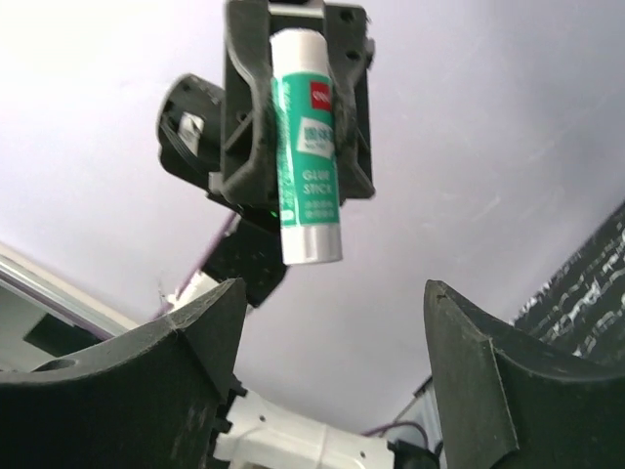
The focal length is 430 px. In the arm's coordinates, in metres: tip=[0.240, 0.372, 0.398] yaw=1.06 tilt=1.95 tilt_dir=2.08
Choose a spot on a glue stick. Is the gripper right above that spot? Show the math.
Glue stick: at (303, 85)
Going straight down, the gripper lands: below the picture
Gap right in the picture ~ 0.049 m
Gap up in the picture ~ -0.005 m (measured parallel to the ground, though from here the point appears above the landing spot)
Picture right, in the arm's axes = (cos(yaw), sin(yaw)) = (cos(1.06), sin(1.06)) = (0.489, 0.872)
Picture up, in the arm's axes = (-sin(yaw), cos(yaw)) = (-0.872, 0.489)
Move = gap right * picture right + gap up * picture up = 0.049 * (0.489, 0.872) + (-0.005) * (-0.872, 0.489) = (0.028, 0.040) m
Target = tip + move = (0.240, 0.372) + (0.028, 0.040) = (0.268, 0.412) m
Length of the move = sqrt(0.028**2 + 0.040**2) = 0.049 m
Lined up (within 0.02 m)? 0.049 >= 0.02, so no
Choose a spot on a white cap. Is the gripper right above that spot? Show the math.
White cap: at (297, 44)
Going straight down, the gripper lands: below the picture
Gap right in the picture ~ 0.058 m
Gap up in the picture ~ 0.001 m
Picture right, in the arm's axes = (cos(yaw), sin(yaw)) = (cos(1.06), sin(1.06)) = (0.489, 0.872)
Picture up, in the arm's axes = (-sin(yaw), cos(yaw)) = (-0.872, 0.489)
Move = gap right * picture right + gap up * picture up = 0.058 * (0.489, 0.872) + 0.001 * (-0.872, 0.489) = (0.027, 0.051) m
Target = tip + move = (0.240, 0.372) + (0.027, 0.051) = (0.267, 0.423) m
Length of the move = sqrt(0.027**2 + 0.051**2) = 0.058 m
Lined up (within 0.02 m)? 0.058 >= 0.02, so no
